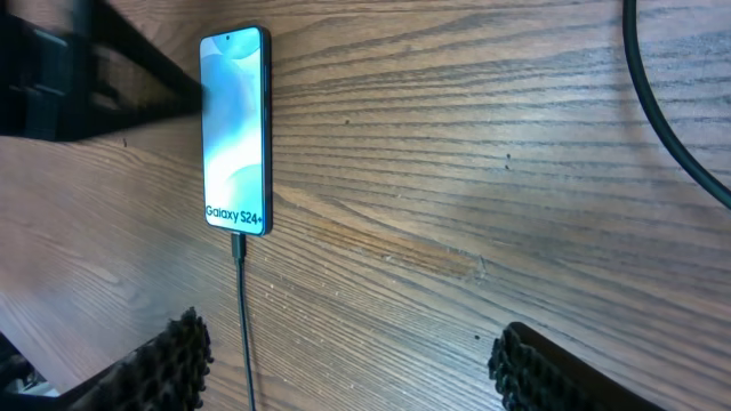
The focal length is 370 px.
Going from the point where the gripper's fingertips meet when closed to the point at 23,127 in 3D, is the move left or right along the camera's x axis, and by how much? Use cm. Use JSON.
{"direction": "left", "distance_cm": 14.9}

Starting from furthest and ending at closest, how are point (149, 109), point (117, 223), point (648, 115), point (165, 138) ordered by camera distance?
point (117, 223)
point (165, 138)
point (149, 109)
point (648, 115)

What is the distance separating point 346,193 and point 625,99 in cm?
16.2

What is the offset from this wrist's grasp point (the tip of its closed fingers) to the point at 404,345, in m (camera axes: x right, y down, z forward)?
(0.028, 0.059, 0.149)

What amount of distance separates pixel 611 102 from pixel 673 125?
0.026 metres

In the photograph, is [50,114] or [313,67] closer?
[50,114]

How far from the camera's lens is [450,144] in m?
0.213

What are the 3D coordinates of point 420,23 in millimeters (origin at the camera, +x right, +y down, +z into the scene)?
(34, -105, 214)

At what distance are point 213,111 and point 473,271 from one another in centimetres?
23.7

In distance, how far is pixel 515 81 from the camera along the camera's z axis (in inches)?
7.55

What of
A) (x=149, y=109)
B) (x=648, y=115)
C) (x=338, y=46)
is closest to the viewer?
(x=648, y=115)

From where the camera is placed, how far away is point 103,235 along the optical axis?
1.466 feet

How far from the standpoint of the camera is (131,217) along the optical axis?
1.334 feet

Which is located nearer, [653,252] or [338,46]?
[653,252]

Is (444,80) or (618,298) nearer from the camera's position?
(618,298)

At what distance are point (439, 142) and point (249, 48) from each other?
162mm

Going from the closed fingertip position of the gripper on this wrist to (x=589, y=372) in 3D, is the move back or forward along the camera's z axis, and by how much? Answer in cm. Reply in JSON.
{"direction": "back", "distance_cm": 2.8}

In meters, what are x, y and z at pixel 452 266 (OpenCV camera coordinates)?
(0.054, 0.038, 0.221)

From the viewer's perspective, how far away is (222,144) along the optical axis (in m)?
0.304

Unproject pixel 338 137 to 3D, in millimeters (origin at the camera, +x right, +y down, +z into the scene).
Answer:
(-16, -45, 253)

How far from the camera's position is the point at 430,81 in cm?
21.5

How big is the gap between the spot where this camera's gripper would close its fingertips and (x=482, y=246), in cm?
13.5

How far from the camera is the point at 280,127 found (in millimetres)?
279

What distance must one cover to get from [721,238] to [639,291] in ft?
0.127

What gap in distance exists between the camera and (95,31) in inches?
6.40

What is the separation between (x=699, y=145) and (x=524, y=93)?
76 millimetres

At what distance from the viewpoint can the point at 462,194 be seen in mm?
213
